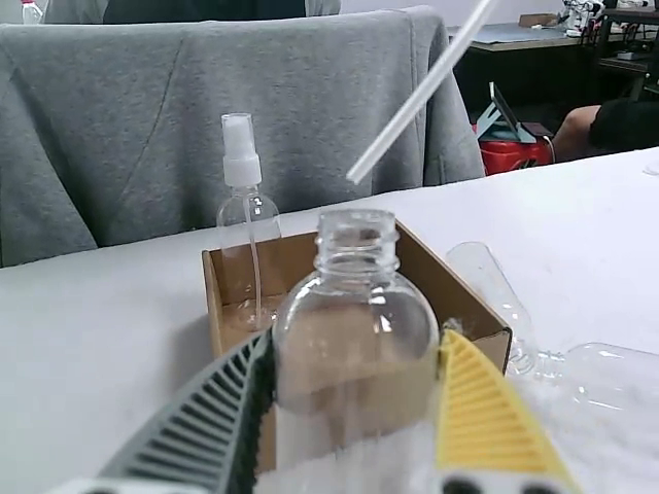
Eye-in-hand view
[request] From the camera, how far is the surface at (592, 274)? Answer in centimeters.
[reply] 36.6 centimeters.
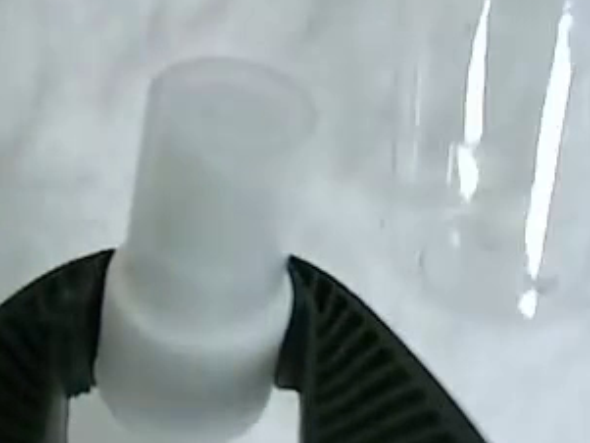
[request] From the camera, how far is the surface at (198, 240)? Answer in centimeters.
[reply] 11.2 centimeters.
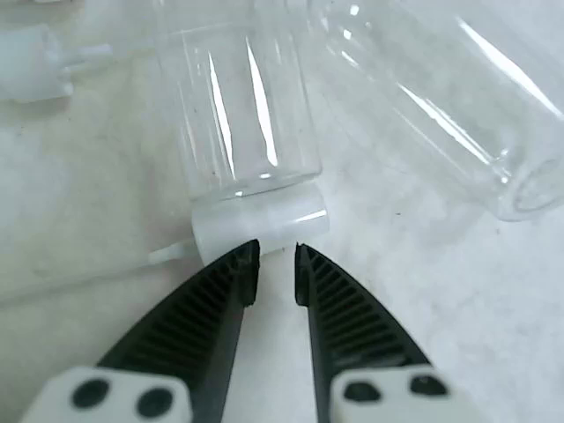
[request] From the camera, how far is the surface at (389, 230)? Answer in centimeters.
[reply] 16.7 centimeters.
